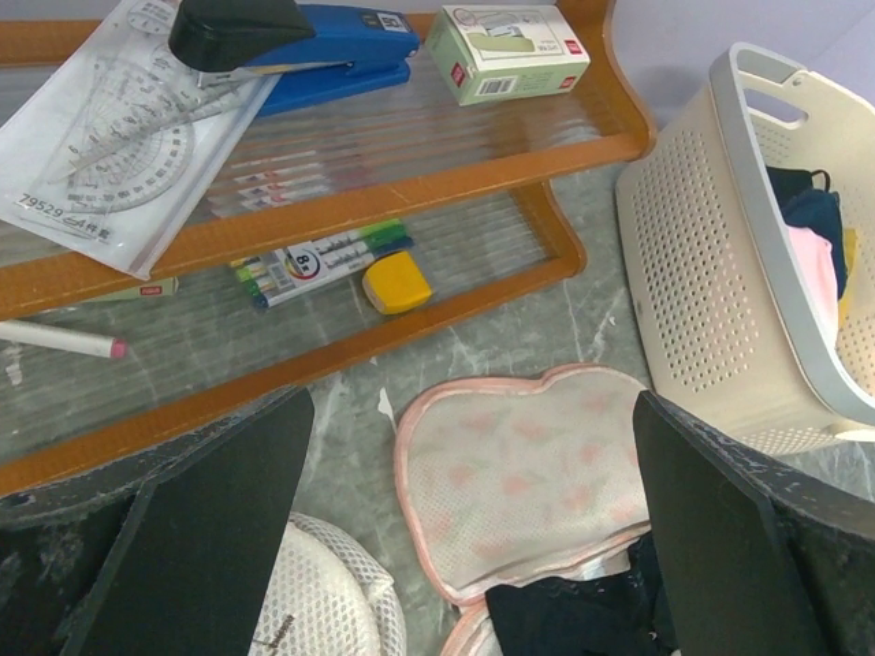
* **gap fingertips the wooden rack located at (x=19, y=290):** 8.2 in
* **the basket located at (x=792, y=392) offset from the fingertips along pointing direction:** 6.7 in
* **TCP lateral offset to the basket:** 9.2 in right
